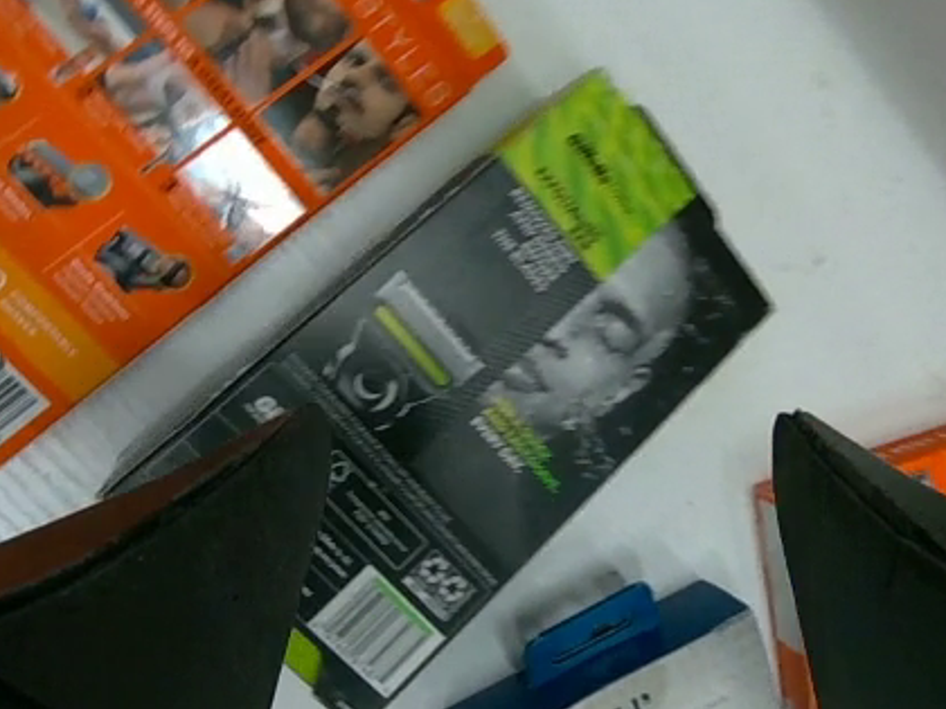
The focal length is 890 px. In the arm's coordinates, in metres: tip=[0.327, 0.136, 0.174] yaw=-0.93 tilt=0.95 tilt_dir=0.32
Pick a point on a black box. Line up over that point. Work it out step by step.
Black box: pixel (476, 381)
Where the gripper would land: (417, 382)
Gap right in the picture ≈ 0.017 m
Gap up in the picture ≈ 0.000 m
Picture right, in the arm's axes = (cos(yaw), sin(yaw)) = (cos(-0.93), sin(-0.93)) = (0.598, -0.802)
Picture up, in the arm's axes = (-sin(yaw), cos(yaw)) = (0.802, 0.598)
Move = gap right * picture right + gap up * picture up = 0.017 * (0.598, -0.802) + 0.000 * (0.802, 0.598) = (0.010, -0.014) m
New position = tip + move = (0.327, 0.136) + (0.010, -0.014) = (0.337, 0.122) m
Distance to move = sqrt(0.010^2 + (-0.014)^2) = 0.017 m
Lined up before the move (within 0.02 m)? 0.017 < 0.02, so yes
